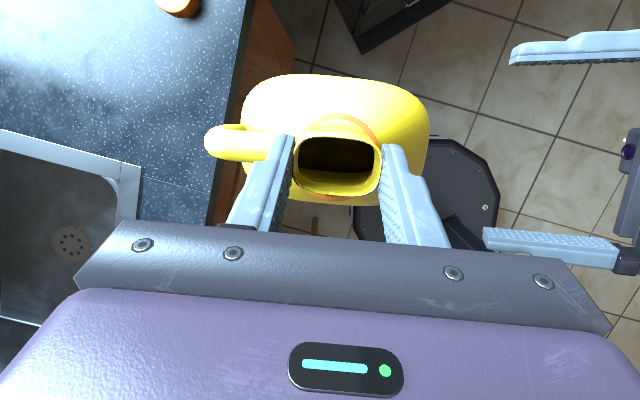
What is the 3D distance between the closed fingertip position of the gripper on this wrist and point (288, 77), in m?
0.096

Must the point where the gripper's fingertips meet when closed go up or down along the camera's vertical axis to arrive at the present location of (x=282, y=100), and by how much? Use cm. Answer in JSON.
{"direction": "up", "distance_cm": 4.1}

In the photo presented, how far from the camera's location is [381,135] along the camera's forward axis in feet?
0.584

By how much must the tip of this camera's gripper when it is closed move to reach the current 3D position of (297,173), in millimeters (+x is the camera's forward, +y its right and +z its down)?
(-4, -20, 9)

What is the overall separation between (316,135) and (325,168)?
252 mm

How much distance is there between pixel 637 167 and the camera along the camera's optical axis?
0.204 m

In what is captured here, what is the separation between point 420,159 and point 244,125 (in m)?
0.130

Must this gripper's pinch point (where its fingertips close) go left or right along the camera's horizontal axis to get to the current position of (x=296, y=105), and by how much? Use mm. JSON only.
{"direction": "left", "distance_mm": 23}

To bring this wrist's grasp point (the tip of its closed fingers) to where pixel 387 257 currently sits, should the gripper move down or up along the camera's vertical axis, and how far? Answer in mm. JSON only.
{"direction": "down", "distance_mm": 36}

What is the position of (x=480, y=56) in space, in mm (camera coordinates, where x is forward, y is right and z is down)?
(1205, 612, -547)

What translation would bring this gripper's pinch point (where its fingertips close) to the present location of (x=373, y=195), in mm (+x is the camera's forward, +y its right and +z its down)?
(48, 27, 19)

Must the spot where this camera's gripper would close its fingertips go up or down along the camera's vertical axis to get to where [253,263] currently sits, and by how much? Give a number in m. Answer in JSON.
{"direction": "down", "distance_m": 0.036}

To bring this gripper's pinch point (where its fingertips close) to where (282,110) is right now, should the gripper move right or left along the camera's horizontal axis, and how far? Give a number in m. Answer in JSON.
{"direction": "left", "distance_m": 0.032}

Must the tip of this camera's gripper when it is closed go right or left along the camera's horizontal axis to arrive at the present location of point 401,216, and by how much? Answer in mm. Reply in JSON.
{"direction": "right", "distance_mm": 20}

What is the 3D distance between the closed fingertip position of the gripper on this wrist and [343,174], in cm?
22.3

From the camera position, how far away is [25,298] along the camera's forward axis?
0.673 m

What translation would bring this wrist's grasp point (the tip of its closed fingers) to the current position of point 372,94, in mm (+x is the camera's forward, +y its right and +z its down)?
(47, 26, -48)

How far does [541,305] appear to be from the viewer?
0.219ft

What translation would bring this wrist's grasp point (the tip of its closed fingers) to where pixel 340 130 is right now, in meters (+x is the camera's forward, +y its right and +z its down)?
(0.005, 0.002, -0.015)

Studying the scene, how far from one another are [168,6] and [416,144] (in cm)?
33.1
